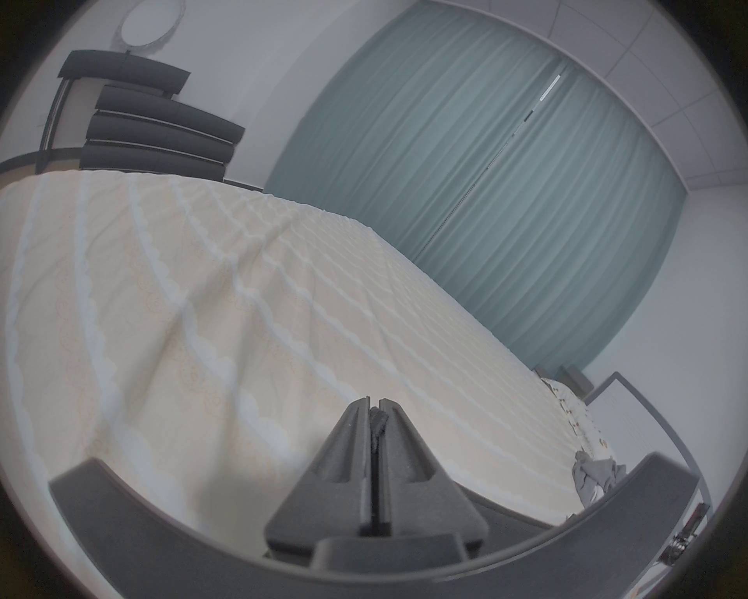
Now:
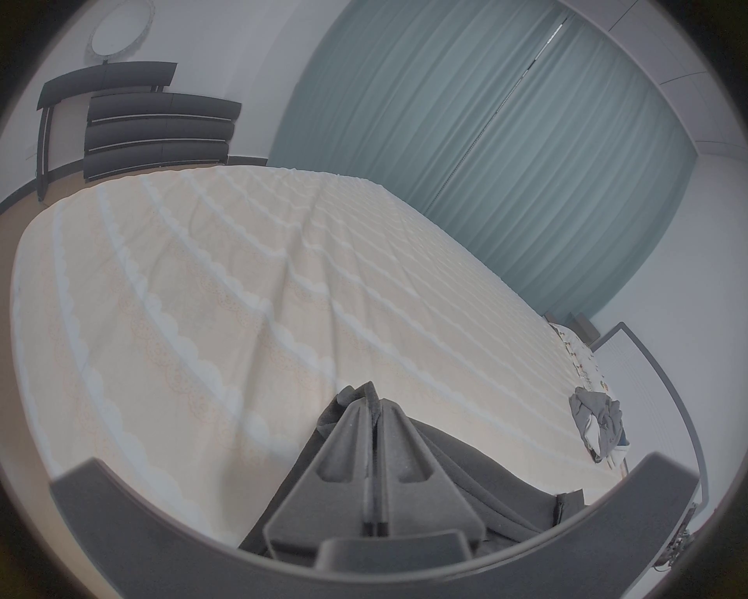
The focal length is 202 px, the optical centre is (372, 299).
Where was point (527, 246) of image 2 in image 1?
[518, 298]
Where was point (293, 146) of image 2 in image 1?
[289, 180]
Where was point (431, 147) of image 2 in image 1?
[425, 193]
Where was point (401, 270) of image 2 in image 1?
[377, 332]
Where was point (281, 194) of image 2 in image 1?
[237, 217]
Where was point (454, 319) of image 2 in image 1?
[446, 402]
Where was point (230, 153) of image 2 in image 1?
[226, 177]
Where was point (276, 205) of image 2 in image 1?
[223, 229]
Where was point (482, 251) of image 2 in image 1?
[472, 302]
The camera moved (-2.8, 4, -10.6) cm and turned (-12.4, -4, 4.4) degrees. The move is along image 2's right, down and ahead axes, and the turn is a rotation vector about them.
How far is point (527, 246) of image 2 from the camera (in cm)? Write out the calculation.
Match in image 1: (518, 298)
Lens distortion: too large to triangulate
Estimated depth ≈ 124.5 cm
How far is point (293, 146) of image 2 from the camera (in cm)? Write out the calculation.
Match in image 1: (289, 180)
Lens distortion: too large to triangulate
Estimated depth ≈ 157.8 cm
